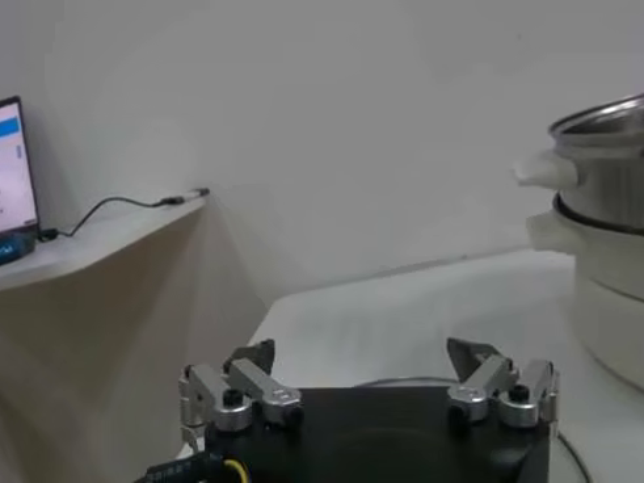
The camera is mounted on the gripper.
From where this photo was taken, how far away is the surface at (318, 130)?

730 mm

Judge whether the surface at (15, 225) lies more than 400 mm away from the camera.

Yep

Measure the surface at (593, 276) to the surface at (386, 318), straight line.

301 mm

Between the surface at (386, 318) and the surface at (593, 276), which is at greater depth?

The surface at (386, 318)

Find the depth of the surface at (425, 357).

490 mm

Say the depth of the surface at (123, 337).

929 mm

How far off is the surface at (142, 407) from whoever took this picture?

979 mm

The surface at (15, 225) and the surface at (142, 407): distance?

471 mm

